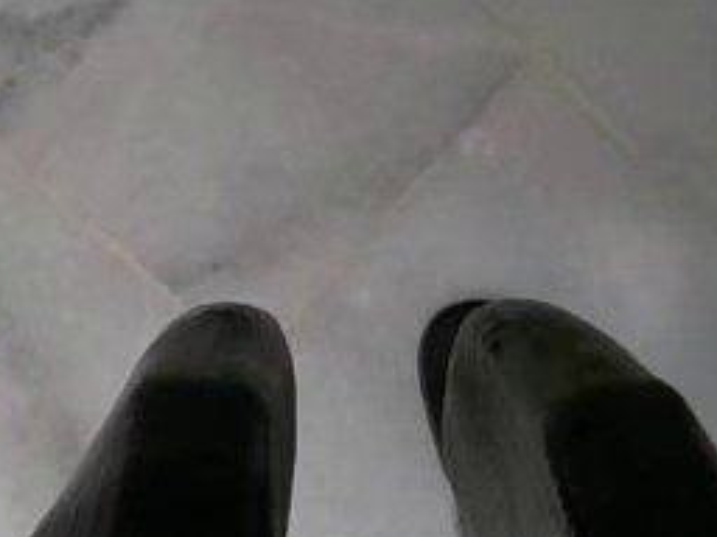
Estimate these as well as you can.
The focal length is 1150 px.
range to the tiled floor near <88, 15>:
692mm
3D dist point <555, 46> to the tiled floor near <88, 15>:
284mm
distance from camera to point <625, 275>:
672mm
